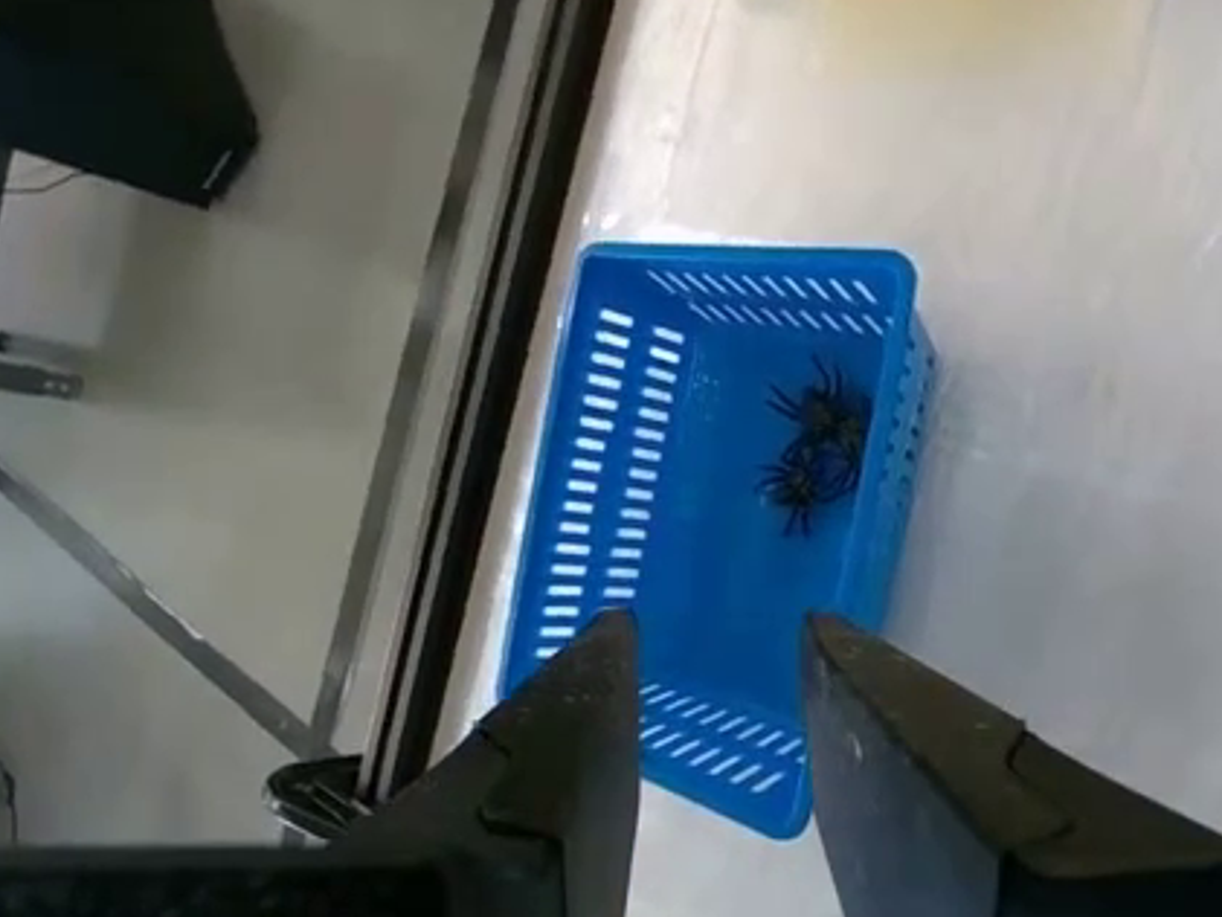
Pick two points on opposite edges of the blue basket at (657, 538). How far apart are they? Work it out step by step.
Actual span: about 15.1 cm
Opposite edges: (665, 787), (769, 249)
Span in pixels = sqrt((769 - 665)^2 + (787 - 249)^2) = 548 px
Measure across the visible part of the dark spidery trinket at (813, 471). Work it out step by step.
Actual span: about 5.5 cm
Opposite edges: (806, 534), (826, 361)
Span in pixels = sqrt((826 - 806)^2 + (534 - 361)^2) = 174 px
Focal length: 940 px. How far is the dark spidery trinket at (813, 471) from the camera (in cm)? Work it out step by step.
Depth = focal length * actual span / span in pixels = 940 * 5.5 / 174 = 29.7 cm
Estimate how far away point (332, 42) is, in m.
2.059
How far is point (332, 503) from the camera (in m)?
1.905
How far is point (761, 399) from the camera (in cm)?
31.4
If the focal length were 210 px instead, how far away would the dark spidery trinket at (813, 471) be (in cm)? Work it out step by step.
Depth = focal length * actual span / span in pixels = 210 * 5.5 / 174 = 6.6 cm
